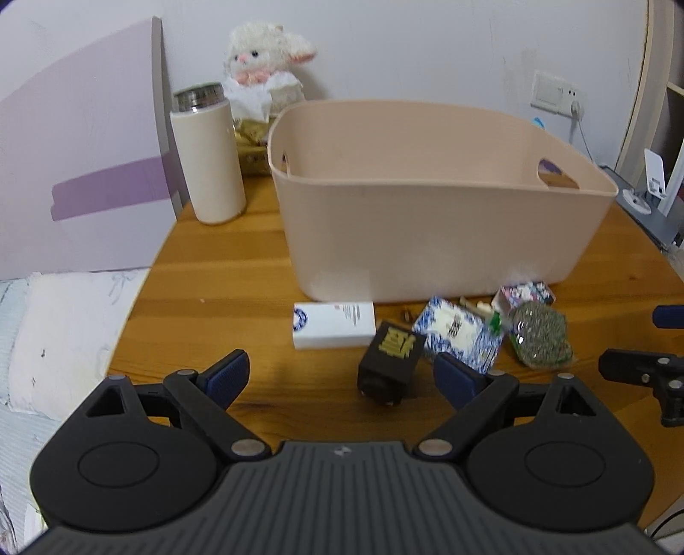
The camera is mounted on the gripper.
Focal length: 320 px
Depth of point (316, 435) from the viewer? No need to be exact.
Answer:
18 centimeters
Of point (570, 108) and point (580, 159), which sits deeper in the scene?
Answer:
point (570, 108)
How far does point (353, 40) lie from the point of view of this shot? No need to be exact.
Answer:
48 centimeters
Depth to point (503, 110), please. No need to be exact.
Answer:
58 centimeters
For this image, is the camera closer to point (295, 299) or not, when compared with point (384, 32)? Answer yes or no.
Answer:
yes
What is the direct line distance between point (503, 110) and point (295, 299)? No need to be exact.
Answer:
64 centimeters
